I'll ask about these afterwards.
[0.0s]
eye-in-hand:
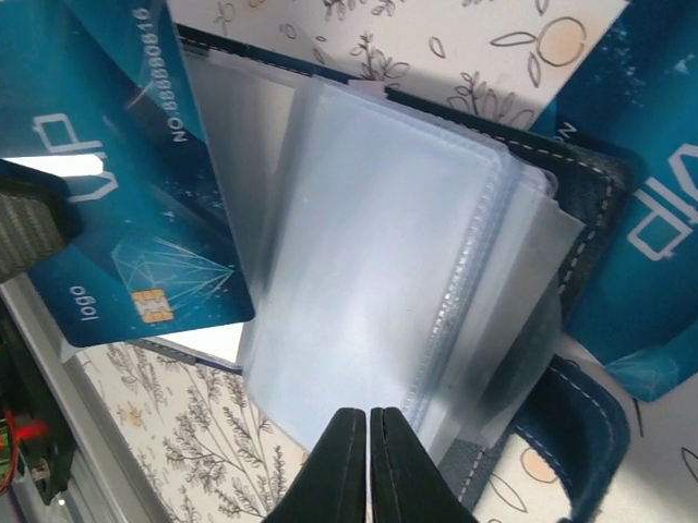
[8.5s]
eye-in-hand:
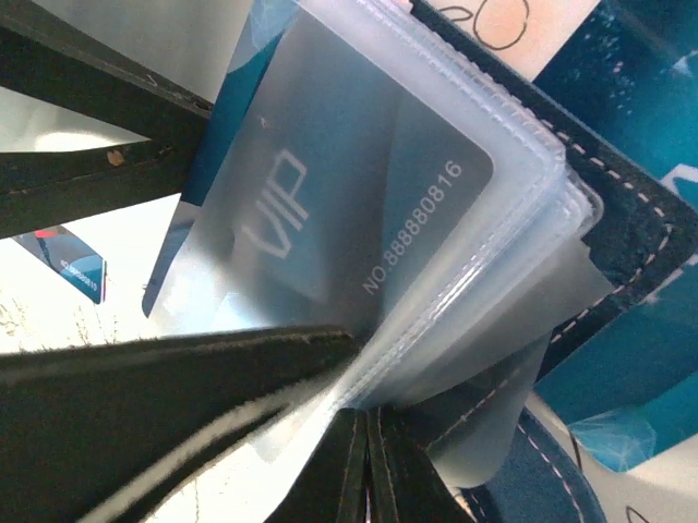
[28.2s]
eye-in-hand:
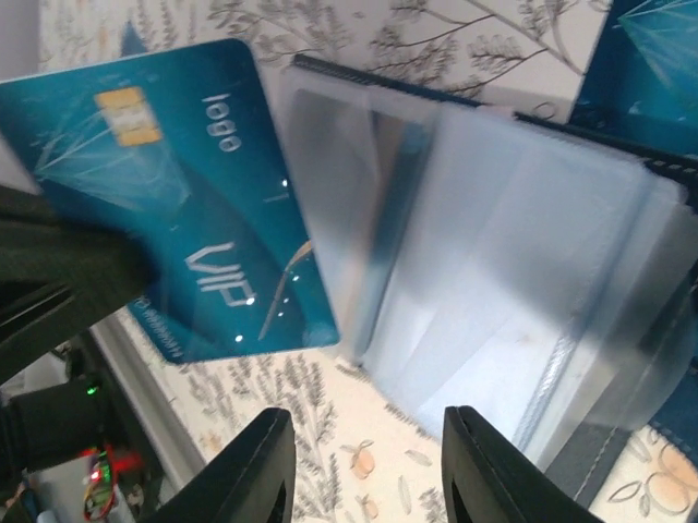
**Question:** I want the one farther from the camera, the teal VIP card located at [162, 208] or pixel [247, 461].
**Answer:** The teal VIP card located at [162, 208]

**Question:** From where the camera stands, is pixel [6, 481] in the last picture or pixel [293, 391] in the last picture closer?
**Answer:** Pixel [293, 391] in the last picture

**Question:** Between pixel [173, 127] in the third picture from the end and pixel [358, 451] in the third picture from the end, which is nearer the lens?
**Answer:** Pixel [358, 451] in the third picture from the end

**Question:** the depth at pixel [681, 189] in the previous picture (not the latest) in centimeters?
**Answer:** 6.2 cm

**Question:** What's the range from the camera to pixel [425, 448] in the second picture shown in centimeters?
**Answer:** 8.6 cm

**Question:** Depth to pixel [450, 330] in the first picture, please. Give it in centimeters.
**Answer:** 9.6 cm

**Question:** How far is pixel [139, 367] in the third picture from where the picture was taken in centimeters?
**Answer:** 36.4 cm

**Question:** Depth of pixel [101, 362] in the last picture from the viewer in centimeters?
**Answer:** 39.9 cm

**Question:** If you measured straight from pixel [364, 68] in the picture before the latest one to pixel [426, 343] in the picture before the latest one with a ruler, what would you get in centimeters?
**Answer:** 4.6 cm

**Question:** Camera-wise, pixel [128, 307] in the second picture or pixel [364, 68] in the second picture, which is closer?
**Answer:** Pixel [364, 68] in the second picture

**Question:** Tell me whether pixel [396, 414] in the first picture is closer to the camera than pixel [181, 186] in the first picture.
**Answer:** Yes

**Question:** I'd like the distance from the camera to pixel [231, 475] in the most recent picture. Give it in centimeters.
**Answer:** 6.6 cm

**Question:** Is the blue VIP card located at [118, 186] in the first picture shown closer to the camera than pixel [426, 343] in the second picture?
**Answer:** No

